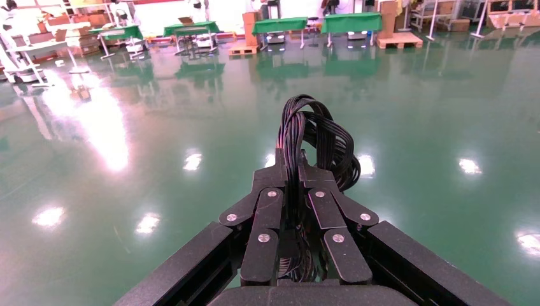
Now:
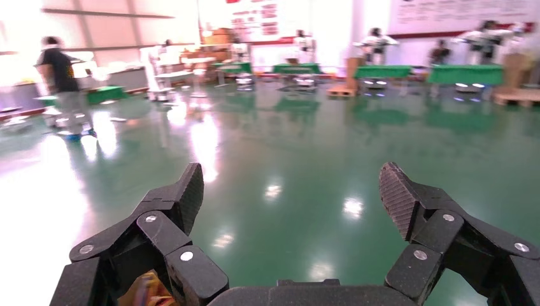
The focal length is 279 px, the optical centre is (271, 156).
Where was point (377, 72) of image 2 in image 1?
[275, 26]
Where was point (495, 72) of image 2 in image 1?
[375, 19]
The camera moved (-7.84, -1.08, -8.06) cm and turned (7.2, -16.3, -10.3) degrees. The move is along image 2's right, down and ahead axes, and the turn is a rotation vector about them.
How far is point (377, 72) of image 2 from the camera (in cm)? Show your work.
Same point in image 1: (275, 26)
Lens distortion: small
Corrected for the turn = (275, 26) rotated by (-7.2, 16.3, 10.3) degrees = (375, 71)
Disparity in x = 375 - 377 = -2 px, too small to triangulate
Depth ≈ 641.2 cm
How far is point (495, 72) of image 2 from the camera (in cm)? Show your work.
Same point in image 1: (375, 19)
Lens distortion: small
Corrected for the turn = (375, 19) rotated by (-7.2, 16.3, 10.3) degrees = (494, 71)
Disparity in x = 494 - 495 = -1 px, too small to triangulate
Depth ≈ 559.4 cm
